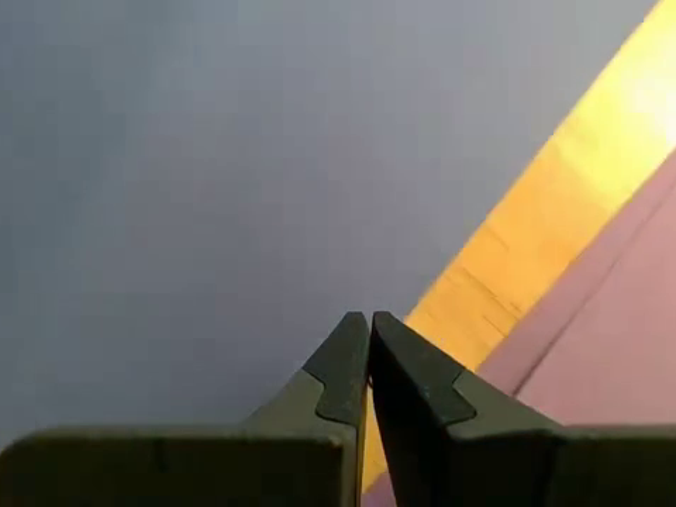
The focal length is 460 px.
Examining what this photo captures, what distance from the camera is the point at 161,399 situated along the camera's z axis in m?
0.117

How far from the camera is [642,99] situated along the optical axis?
16.7 cm

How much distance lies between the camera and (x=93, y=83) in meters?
0.135

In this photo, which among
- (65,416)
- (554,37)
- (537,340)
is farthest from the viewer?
(554,37)

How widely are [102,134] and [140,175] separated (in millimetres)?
17

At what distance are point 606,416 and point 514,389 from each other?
0.030 metres

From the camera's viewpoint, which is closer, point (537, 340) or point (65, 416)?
point (65, 416)

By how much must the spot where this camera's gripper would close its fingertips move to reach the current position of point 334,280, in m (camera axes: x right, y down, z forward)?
(-0.009, -0.011, 0.023)

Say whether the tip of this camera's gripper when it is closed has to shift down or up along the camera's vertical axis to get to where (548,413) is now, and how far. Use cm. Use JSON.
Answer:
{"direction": "down", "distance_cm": 2.8}

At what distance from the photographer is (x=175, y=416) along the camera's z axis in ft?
0.383

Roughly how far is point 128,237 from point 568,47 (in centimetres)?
16.3

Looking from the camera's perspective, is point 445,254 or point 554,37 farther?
point 554,37

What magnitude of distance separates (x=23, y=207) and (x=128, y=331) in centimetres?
4.6

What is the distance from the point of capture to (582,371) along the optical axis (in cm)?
13.9

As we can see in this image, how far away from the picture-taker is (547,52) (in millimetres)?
165

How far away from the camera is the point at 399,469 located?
0.080 metres

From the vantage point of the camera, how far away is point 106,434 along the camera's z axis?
1.31 inches

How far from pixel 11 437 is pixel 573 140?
0.188 m

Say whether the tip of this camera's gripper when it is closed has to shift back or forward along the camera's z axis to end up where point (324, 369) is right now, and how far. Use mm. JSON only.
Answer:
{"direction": "back", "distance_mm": 36}

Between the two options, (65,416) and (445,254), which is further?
(445,254)

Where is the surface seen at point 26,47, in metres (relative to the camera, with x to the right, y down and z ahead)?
(-0.094, -0.062, 0.134)

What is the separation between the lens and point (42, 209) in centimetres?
12.4

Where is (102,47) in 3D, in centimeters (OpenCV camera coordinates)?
(-7.3, -6.3, 13.8)

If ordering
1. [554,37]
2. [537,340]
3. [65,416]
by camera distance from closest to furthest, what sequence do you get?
[65,416] < [537,340] < [554,37]

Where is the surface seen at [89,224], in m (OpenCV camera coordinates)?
(-0.069, -0.008, 0.125)

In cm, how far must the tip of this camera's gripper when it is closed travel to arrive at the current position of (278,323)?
3.0

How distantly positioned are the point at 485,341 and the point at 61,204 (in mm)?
127
